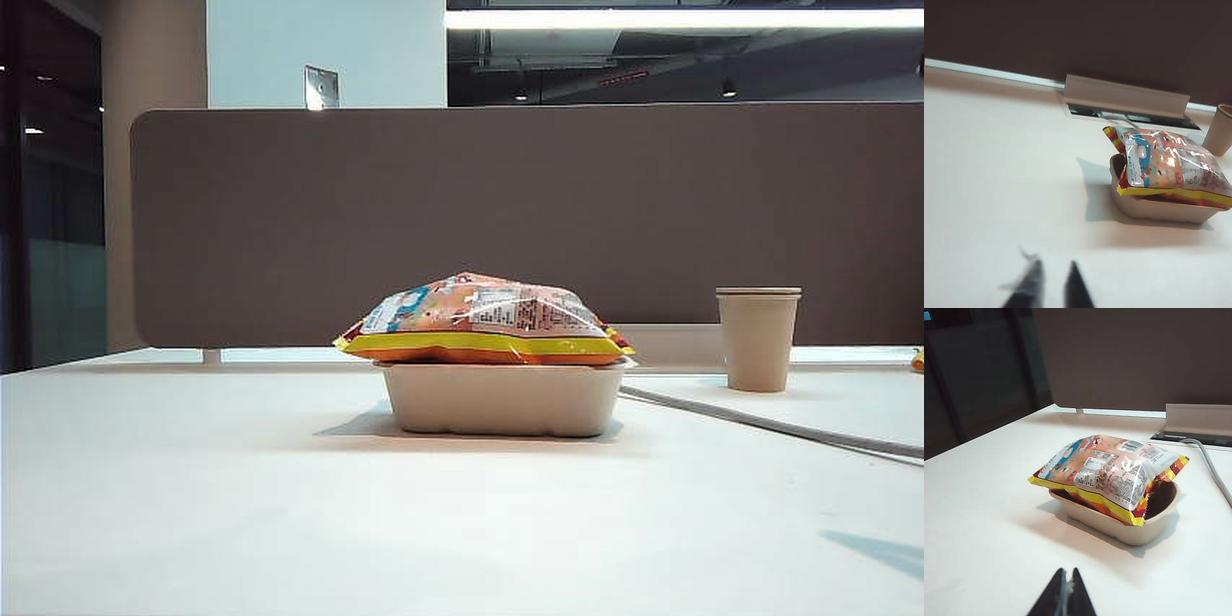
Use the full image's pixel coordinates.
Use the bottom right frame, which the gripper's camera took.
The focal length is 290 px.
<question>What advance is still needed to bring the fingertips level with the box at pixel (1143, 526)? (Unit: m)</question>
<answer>Approximately 0.182 metres</answer>
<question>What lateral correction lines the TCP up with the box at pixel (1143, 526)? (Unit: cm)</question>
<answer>Right by 6.0 centimetres</answer>
